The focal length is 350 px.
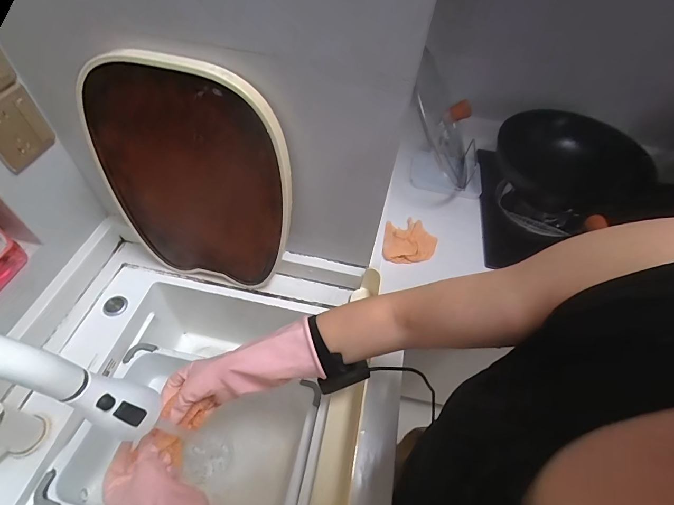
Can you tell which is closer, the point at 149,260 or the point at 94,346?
the point at 94,346

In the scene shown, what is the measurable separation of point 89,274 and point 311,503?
536 millimetres

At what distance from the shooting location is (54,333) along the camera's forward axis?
1.929ft

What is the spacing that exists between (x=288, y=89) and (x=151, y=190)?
0.266m

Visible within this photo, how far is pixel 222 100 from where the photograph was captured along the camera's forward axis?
0.401 meters

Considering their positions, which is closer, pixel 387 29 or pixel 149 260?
pixel 387 29

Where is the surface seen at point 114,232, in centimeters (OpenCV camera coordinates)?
(-42.4, -3.8, 67.0)

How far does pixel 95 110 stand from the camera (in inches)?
17.78

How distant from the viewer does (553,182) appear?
2.503 feet

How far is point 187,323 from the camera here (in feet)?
2.565

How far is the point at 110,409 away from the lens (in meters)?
0.312

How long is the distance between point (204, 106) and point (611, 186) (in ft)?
2.782

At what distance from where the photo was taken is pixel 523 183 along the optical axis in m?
0.771

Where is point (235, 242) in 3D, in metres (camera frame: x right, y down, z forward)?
(-0.172, -0.017, 0.596)

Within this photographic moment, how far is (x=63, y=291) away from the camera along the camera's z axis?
1.953 ft

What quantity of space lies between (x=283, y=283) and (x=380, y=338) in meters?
0.310

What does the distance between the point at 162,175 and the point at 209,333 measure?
1.342 feet

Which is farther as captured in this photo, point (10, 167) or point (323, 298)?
point (323, 298)

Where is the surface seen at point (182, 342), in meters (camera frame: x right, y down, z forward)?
(-0.356, 0.207, 0.811)

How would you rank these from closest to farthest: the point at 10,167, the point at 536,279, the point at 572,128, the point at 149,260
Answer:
the point at 536,279, the point at 10,167, the point at 149,260, the point at 572,128

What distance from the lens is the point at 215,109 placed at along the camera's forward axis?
41.2 centimetres

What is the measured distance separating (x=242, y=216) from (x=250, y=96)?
202mm

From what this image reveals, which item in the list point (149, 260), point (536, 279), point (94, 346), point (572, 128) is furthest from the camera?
point (572, 128)
